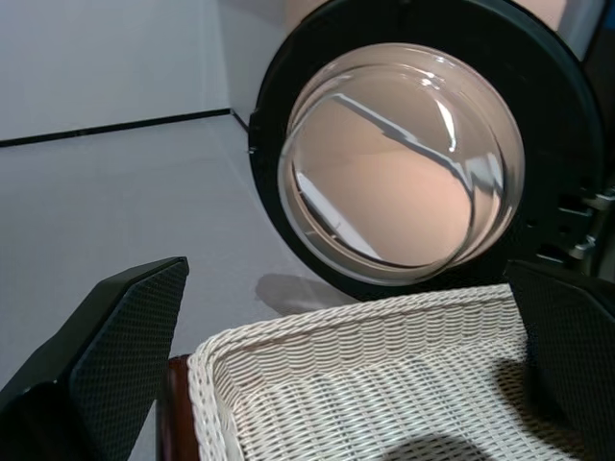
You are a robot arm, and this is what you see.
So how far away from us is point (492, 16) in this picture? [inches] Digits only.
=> 12.6
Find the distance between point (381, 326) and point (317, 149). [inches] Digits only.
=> 8.7
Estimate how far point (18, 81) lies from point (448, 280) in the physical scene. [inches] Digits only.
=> 66.7
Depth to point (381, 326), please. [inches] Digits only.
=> 13.0
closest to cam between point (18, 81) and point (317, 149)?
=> point (317, 149)
